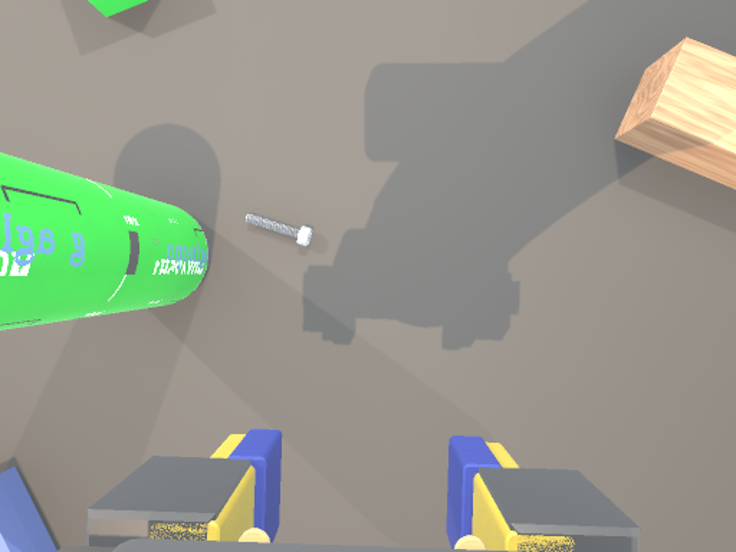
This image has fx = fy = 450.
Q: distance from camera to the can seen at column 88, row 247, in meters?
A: 0.138 meters or so.
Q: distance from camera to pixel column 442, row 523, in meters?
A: 0.231 meters or so.
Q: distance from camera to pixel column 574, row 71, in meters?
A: 0.226 meters or so.
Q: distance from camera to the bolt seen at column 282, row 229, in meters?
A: 0.226 meters or so.
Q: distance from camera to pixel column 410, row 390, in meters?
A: 0.231 meters or so.
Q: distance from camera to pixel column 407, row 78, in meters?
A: 0.230 meters or so.
